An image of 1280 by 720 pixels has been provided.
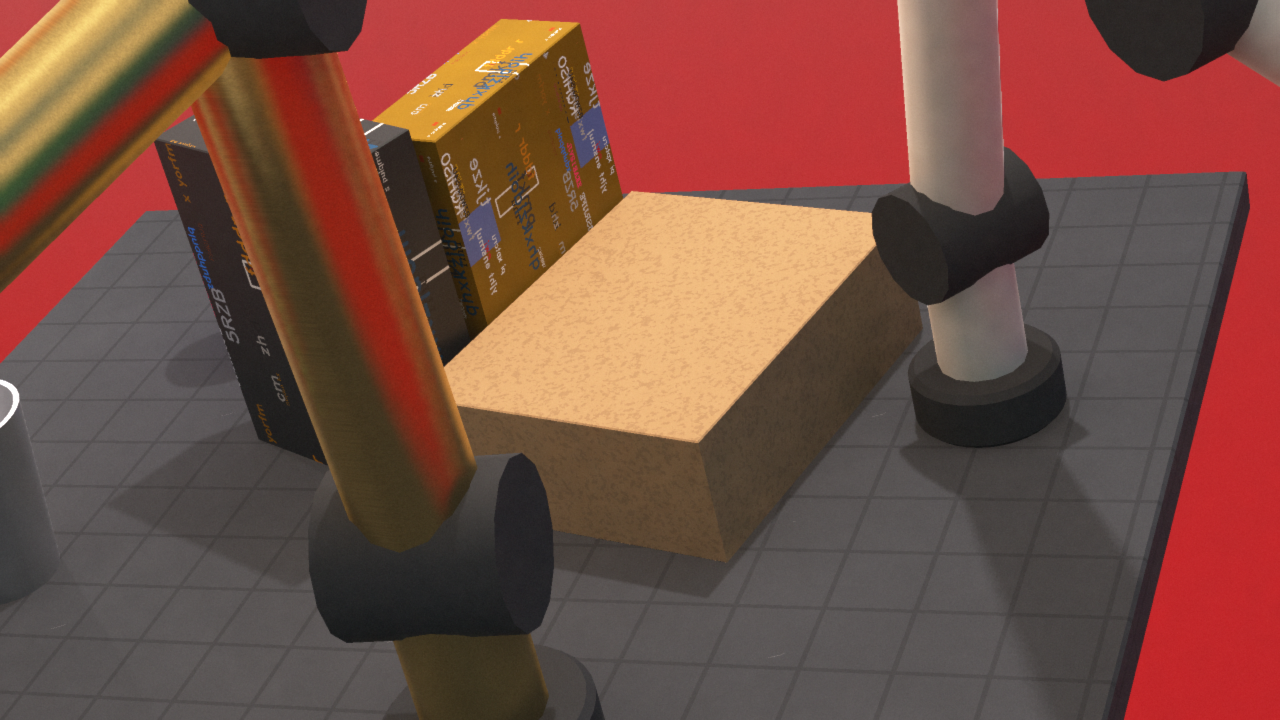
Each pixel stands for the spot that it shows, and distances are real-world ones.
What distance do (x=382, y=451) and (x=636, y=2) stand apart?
319.6 cm

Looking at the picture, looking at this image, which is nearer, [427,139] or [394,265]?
[394,265]

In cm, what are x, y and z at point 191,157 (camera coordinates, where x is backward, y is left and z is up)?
(-141.2, 25.9, 11.7)

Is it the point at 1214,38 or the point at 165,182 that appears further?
the point at 165,182

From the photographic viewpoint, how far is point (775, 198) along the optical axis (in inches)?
65.72

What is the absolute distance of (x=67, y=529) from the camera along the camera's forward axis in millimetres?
1498

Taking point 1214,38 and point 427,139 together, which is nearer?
point 1214,38

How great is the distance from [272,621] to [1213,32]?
2.278ft

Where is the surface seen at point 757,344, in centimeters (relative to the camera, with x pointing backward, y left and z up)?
(-135.0, -6.5, 0.9)

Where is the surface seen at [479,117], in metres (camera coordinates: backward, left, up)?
(-1.408, 0.092, 0.140)

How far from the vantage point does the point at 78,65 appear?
0.930 m

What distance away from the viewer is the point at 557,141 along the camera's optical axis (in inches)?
58.06

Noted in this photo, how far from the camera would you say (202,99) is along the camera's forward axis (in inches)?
38.70

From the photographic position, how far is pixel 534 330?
1.418 meters

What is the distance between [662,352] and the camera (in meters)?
1.365

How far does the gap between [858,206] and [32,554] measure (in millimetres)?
582

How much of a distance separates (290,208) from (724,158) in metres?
2.633

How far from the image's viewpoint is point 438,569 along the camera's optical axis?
1104 mm

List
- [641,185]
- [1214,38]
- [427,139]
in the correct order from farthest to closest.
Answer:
1. [641,185]
2. [427,139]
3. [1214,38]

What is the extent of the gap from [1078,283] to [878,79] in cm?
227.8

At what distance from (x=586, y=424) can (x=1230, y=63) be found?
2419mm

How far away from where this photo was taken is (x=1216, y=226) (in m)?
1.510

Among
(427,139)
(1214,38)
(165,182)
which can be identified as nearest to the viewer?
(1214,38)
